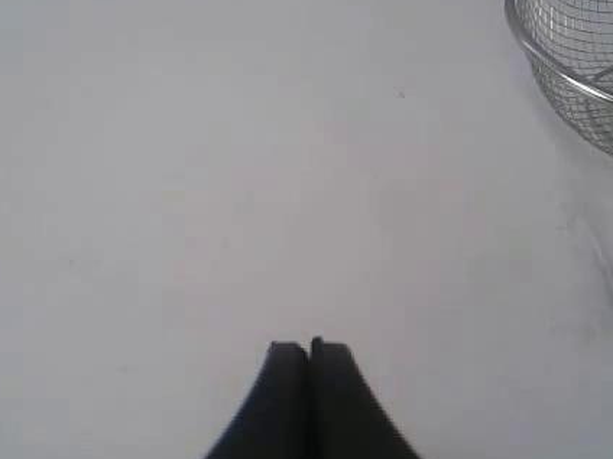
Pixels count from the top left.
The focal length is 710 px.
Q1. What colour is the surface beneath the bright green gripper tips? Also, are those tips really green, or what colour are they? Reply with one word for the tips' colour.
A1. Black

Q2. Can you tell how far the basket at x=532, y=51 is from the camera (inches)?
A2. 12.6

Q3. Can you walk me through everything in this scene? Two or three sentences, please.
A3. A plain, pale greyish-white surface fills most of the view, with a few faint specks on it. Part of a round silver wire-mesh basket or strainer shows in the upper right corner. The dark tips of the gripper reach in from the bottom centre.

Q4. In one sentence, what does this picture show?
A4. It shows a mostly empty pale surface with a metal mesh basket or strainer partly in view at the upper right and a dark gripper at the bottom.

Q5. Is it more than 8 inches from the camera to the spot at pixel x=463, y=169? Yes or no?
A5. Yes

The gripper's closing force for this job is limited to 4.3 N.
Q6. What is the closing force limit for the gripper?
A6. The closing force limit is 4.3 N.

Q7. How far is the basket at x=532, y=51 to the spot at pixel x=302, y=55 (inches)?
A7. 6.7

